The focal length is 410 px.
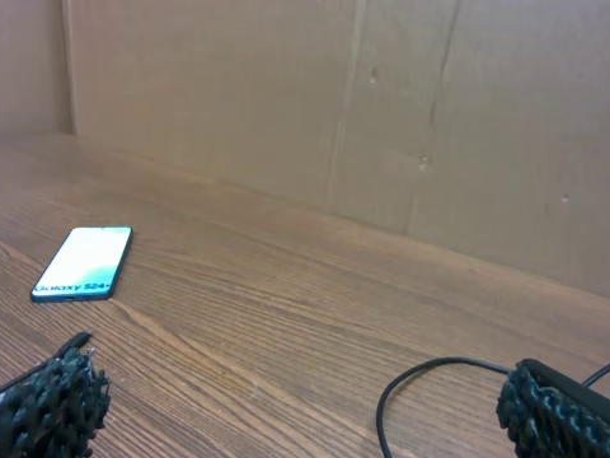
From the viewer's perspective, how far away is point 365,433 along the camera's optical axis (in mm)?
308

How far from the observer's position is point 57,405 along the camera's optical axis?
0.252 feet

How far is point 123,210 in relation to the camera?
2.082ft

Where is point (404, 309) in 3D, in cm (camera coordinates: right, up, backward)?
(11.2, -9.0, -45.9)

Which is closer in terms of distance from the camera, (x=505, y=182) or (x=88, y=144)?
(x=505, y=182)

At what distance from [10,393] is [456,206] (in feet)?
1.946

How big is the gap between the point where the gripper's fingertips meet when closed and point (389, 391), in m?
0.280

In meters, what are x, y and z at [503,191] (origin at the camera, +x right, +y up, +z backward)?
(0.273, 0.051, -0.557)

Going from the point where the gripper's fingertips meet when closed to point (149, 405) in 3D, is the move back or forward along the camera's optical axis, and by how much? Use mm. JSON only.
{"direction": "forward", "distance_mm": 219}

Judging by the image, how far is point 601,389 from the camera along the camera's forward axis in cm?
37.1

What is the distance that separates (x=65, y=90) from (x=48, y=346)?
822 millimetres

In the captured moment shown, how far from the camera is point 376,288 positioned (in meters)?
0.496

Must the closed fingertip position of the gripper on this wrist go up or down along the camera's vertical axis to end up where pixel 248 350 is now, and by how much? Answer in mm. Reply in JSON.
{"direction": "down", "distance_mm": 77}

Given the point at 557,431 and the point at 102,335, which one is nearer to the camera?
the point at 557,431

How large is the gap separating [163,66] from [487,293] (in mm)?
695

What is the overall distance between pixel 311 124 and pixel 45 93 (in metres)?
0.683

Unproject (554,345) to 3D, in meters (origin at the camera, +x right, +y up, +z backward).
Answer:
(0.263, -0.122, -0.426)

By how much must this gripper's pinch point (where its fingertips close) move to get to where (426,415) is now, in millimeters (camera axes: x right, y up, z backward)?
(96, -115, -233)

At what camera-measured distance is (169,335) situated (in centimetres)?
38.7

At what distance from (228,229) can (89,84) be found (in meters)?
0.572

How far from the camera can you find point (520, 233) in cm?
56.2

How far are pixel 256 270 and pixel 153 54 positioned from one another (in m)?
0.538

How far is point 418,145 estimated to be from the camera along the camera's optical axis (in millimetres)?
598

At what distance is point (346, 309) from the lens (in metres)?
0.449

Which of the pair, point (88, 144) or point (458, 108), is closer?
point (458, 108)

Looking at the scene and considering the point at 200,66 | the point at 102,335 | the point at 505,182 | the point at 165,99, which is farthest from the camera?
the point at 165,99

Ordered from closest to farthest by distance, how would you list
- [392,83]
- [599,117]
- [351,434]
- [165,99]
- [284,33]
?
[351,434]
[599,117]
[392,83]
[284,33]
[165,99]
